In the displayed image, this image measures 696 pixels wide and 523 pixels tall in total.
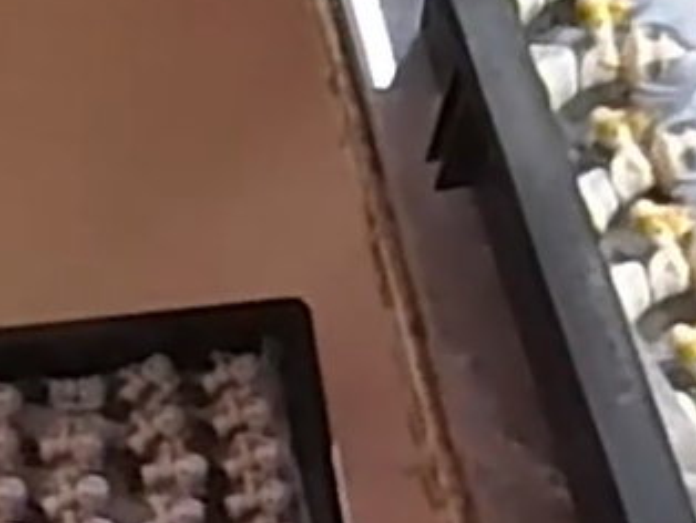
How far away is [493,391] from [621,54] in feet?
0.342

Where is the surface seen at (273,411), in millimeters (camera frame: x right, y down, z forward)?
(-58, 116, 1194)

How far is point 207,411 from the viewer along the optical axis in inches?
47.00

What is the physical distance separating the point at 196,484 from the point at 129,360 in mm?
112

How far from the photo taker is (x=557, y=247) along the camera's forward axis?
1.282ft

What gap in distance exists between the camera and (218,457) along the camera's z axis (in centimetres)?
118.2

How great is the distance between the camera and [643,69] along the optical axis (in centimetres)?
45.1

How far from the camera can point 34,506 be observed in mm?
1163

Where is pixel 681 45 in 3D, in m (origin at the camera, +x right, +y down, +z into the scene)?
(0.094, -0.061, 0.453)

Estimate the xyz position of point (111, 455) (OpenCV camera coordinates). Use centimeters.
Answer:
(-18.2, 15.0, 117.8)

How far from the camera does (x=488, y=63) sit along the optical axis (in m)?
0.409

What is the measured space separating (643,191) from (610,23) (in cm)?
4.9

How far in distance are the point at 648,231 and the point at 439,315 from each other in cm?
7.1

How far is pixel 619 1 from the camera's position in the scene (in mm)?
459

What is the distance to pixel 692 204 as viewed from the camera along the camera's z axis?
1.469 feet

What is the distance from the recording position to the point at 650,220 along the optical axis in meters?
0.442

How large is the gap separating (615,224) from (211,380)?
0.781 meters
